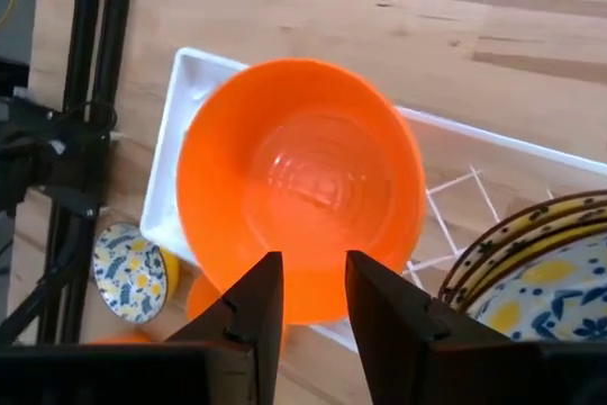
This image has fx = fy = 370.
For the TCP to reach the top orange bowl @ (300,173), what translation is needed in the TCP frame?
0.002 m to the left, 0.001 m up, 0.093 m forward
does the tray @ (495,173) fall within 0.3 m of gripper tips
Yep
